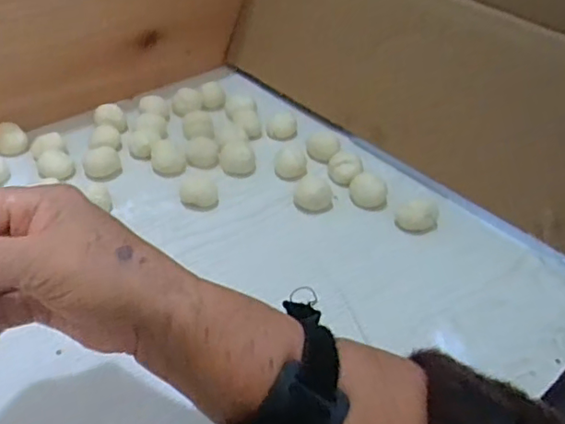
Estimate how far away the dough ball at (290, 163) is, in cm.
55.9
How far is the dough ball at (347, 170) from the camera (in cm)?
55.4
